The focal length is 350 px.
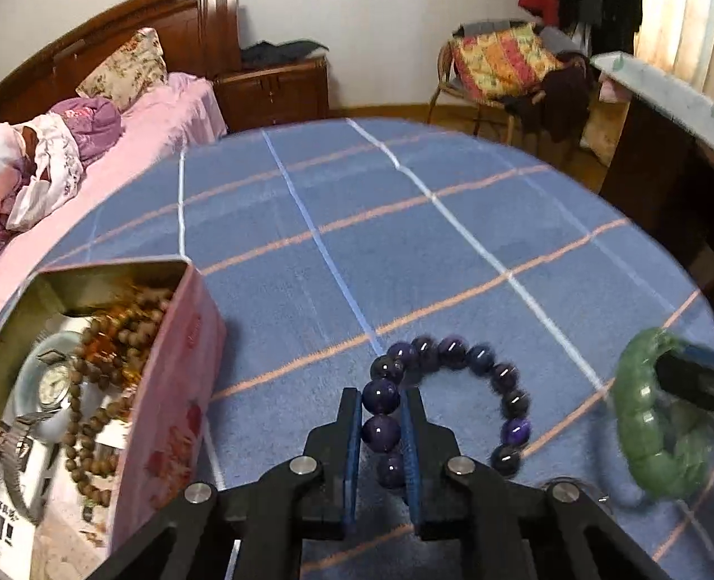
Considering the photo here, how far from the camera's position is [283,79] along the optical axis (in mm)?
1370

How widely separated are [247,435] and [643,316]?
23.9 cm

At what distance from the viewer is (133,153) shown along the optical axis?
31.40 inches

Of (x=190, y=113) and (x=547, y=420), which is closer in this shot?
(x=547, y=420)

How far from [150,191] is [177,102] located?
120.4 cm

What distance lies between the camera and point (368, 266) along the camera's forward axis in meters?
0.207

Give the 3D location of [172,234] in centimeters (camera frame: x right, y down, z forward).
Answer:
(-14.2, -4.4, 23.7)

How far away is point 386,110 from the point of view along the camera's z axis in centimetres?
194.3

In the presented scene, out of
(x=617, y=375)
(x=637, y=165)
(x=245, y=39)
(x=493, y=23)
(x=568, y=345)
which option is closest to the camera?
(x=617, y=375)

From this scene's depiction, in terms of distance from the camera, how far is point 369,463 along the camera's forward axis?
130 mm

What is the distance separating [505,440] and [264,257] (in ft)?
0.571

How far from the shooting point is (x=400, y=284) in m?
0.197

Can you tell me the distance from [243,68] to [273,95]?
0.808 feet

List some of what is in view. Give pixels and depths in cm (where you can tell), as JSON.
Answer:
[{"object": "tin box", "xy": [172, 388], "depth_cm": 12.1}, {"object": "bangle", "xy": [648, 417]}, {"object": "purple bead bracelet", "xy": [486, 365]}, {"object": "watch", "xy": [52, 385]}, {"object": "card", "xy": [4, 511]}]

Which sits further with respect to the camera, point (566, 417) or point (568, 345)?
point (568, 345)

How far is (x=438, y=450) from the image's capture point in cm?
8.3

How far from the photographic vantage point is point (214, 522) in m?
0.060

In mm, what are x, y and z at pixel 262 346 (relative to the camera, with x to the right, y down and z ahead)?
(-49, 29, 173)
